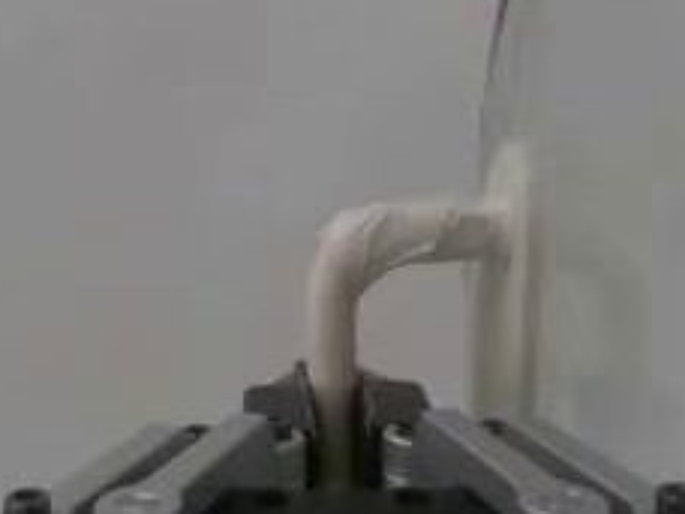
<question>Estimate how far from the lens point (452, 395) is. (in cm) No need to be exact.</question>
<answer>54 centimetres</answer>
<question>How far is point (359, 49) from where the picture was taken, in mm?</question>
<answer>522 millimetres</answer>
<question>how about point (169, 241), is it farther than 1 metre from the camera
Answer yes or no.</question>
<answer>no</answer>
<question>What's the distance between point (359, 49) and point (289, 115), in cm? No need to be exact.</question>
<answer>5 centimetres</answer>
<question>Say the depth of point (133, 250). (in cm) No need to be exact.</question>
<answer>53 centimetres</answer>
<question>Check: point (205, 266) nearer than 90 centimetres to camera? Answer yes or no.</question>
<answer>yes</answer>
